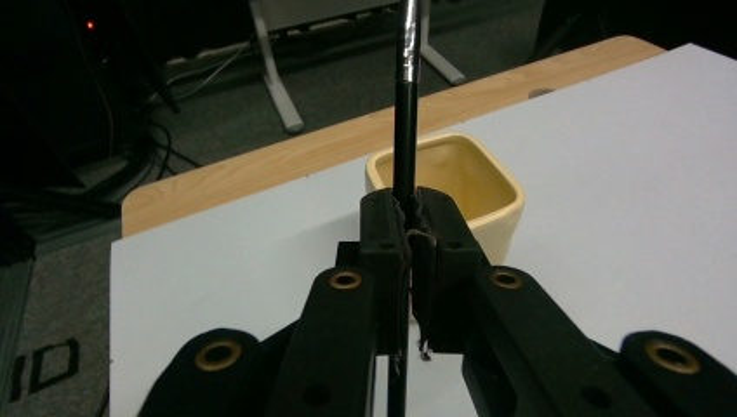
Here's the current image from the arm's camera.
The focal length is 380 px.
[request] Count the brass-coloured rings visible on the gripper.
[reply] Four
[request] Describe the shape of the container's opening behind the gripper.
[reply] It is roughly square with rounded corners.
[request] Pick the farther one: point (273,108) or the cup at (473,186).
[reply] Point (273,108) lies farther out.
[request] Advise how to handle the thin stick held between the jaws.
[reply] Grip it gently but firmly and keep it upright so it doesn't slip or bend.
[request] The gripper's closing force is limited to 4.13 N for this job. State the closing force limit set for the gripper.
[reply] 4.13 N
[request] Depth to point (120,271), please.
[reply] Its depth is about 33.9 centimeters.
